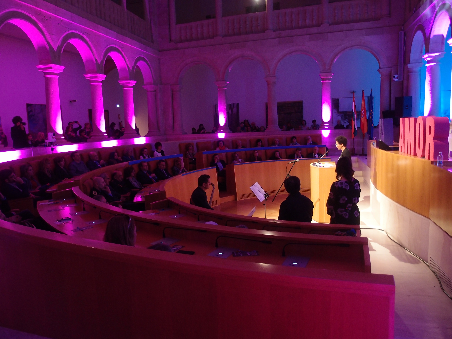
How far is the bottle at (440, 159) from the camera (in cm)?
405.0
